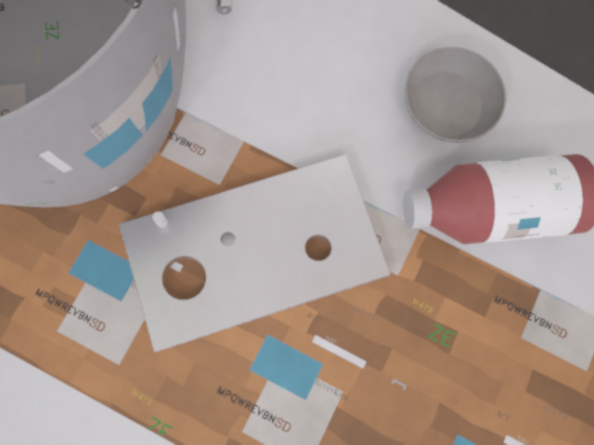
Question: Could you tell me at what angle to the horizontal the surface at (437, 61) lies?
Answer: 60 deg

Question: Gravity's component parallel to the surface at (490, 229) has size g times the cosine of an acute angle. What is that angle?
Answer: 37 deg

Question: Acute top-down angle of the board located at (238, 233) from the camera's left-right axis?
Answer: 19 deg

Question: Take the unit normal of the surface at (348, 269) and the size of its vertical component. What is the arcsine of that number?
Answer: 90 deg

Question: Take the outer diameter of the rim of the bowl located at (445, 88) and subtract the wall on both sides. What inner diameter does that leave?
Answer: 0.080 meters

